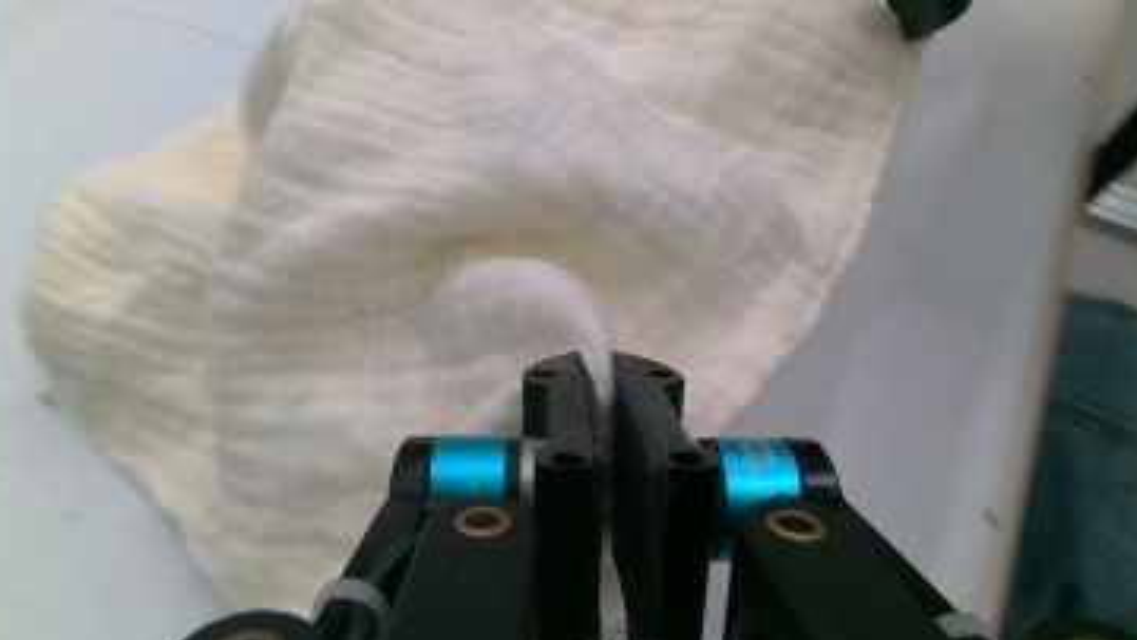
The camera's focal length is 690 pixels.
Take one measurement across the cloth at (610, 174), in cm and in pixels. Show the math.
Real size ~ 25.6 cm
Edge pixels: (72, 407), (913, 44)
Size in the image = sqrt((913 - 72)**2 + (407 - 44)**2) = 916 px
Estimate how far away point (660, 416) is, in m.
0.091
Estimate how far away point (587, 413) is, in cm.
9.3
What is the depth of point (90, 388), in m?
0.199
